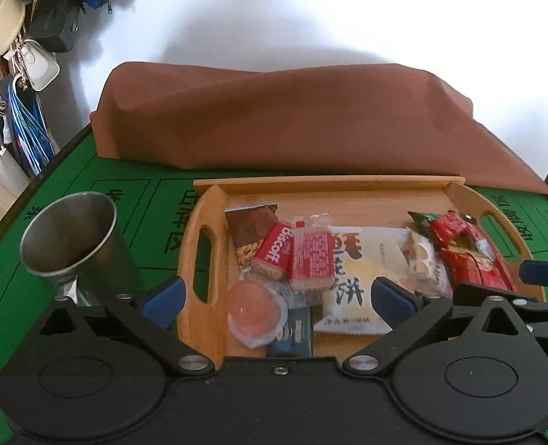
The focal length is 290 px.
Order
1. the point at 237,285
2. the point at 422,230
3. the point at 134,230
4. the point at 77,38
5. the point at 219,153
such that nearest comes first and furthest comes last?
1. the point at 237,285
2. the point at 422,230
3. the point at 134,230
4. the point at 219,153
5. the point at 77,38

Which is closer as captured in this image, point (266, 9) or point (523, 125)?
point (266, 9)

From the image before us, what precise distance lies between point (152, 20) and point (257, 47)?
1.103 ft

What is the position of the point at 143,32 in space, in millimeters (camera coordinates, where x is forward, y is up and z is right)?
(665, 563, -398)

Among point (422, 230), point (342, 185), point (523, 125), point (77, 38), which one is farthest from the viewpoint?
point (523, 125)

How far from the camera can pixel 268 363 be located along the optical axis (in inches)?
2.50

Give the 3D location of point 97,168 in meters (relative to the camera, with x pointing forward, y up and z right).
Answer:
(0.406, 0.086, -0.290)

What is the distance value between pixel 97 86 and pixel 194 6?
425mm

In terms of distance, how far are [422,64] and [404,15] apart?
169mm

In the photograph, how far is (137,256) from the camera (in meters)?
0.28

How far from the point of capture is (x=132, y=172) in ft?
1.30

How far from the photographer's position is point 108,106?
13.42 inches

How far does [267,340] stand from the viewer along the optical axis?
202mm

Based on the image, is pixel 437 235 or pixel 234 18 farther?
pixel 234 18

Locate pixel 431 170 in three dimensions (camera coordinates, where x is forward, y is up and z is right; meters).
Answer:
(0.378, 0.075, 0.232)

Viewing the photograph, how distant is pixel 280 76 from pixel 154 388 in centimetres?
41.8

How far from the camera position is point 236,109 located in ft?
1.24

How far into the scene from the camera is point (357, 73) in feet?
1.36

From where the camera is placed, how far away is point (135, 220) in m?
0.32

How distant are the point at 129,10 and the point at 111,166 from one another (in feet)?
1.97

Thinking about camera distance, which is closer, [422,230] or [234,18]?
[422,230]

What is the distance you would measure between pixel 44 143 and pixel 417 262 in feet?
2.75

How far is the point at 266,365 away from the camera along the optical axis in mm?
63
